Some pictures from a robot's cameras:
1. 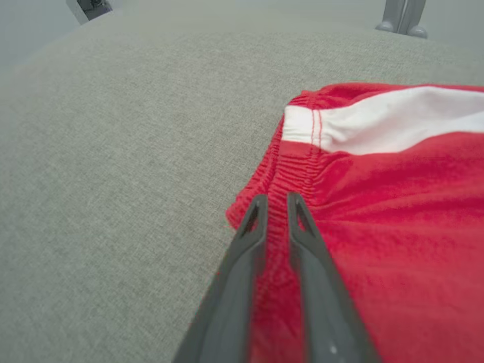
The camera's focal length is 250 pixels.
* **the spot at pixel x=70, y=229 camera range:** 0.171 metres.
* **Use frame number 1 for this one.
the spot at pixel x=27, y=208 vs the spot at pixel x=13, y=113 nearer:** The spot at pixel x=27, y=208.
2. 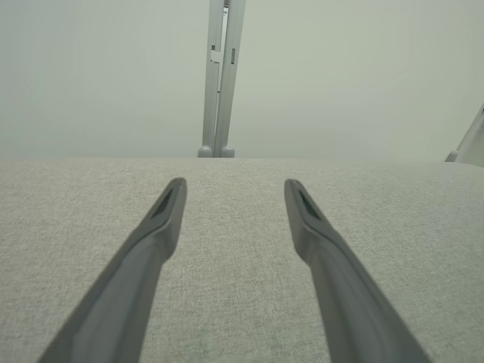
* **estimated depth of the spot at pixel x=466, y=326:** 0.192 metres.
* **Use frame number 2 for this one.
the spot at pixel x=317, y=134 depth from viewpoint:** 0.776 metres.
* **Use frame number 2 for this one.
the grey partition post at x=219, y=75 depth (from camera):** 0.602 metres.
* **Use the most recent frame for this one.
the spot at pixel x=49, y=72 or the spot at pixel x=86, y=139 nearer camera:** The spot at pixel x=49, y=72.
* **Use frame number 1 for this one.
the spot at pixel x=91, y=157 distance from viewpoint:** 0.203 metres.
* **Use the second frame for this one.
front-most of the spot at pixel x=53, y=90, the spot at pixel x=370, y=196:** The spot at pixel x=370, y=196.
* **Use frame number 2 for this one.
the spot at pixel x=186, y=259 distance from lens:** 0.204 metres.
